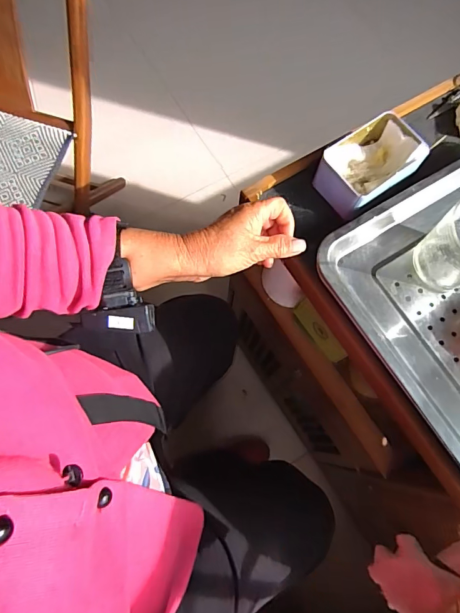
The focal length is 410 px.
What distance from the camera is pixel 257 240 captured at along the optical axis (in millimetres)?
410

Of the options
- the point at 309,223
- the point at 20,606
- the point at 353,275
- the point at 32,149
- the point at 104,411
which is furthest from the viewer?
the point at 32,149

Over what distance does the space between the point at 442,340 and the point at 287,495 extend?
0.345 m

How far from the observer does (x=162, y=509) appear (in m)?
0.389

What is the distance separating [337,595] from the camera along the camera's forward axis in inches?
28.38

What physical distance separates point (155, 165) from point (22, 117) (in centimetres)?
49.4

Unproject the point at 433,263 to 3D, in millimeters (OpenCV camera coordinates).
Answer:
(230, -49, 468)

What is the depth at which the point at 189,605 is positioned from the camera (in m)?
0.445

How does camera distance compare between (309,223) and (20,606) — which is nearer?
(20,606)

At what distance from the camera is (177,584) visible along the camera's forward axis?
419 millimetres

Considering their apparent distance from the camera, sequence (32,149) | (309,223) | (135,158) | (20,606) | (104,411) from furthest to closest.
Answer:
(135,158), (32,149), (309,223), (104,411), (20,606)

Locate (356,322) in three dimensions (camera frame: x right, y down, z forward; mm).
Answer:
(133, 17, 435)

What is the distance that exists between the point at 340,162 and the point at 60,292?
365 millimetres

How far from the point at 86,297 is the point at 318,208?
0.304 meters

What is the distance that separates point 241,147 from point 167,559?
47.70 inches

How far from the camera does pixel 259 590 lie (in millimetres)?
505

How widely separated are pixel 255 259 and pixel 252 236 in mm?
23

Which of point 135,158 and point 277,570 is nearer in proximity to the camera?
point 277,570

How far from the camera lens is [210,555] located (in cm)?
48.2

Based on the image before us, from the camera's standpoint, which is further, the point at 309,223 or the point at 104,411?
the point at 309,223

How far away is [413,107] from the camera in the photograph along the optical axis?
579 millimetres

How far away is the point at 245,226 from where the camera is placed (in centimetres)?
40.5

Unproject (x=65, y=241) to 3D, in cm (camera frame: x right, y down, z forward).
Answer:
(-14.8, -5.9, 37.1)
